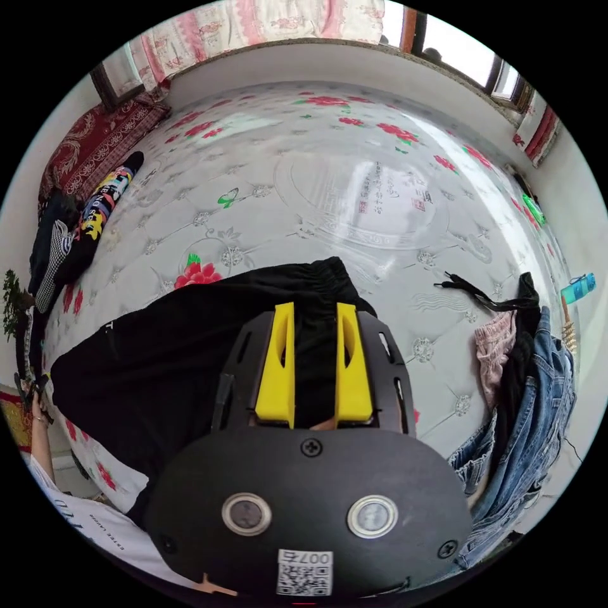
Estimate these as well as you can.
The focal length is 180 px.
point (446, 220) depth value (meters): 0.221
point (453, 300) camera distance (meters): 0.188
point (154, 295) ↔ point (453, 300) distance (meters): 0.407
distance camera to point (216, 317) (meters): 0.172
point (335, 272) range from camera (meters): 0.181
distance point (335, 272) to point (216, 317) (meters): 0.133
